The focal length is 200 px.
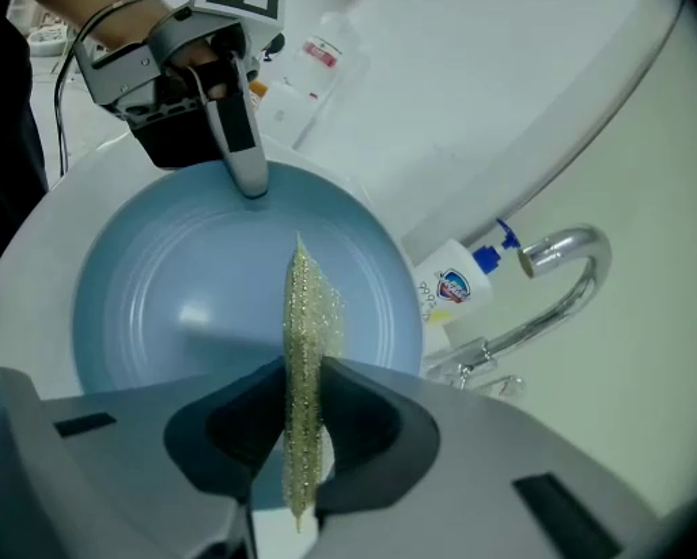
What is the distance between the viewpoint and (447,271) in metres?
0.242

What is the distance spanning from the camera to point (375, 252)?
0.166m

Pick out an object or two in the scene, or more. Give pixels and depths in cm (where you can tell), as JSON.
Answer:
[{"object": "plate", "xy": [178, 302]}, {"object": "scrubber", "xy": [306, 354], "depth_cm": 9.5}]

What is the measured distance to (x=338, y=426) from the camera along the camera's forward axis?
0.298 feet

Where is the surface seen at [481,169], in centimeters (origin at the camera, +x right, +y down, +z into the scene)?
(24.8, -18.8, 31.7)

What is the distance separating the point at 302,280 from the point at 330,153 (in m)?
0.801

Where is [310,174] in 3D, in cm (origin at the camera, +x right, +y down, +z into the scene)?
(-3.0, -8.7, 15.6)

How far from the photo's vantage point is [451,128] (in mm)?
363

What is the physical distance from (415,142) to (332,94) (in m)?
0.823

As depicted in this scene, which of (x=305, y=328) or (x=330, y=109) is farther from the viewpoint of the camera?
(x=330, y=109)

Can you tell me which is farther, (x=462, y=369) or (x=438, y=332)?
(x=438, y=332)

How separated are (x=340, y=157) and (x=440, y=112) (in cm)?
38.2

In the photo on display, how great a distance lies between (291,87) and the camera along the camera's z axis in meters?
0.782

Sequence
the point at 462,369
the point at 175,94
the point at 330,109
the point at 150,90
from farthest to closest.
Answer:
the point at 330,109 → the point at 462,369 → the point at 175,94 → the point at 150,90

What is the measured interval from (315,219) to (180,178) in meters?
0.110

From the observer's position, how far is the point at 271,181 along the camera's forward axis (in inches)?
5.74

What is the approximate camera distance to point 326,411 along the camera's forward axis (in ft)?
0.322

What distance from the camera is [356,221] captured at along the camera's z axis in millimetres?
167
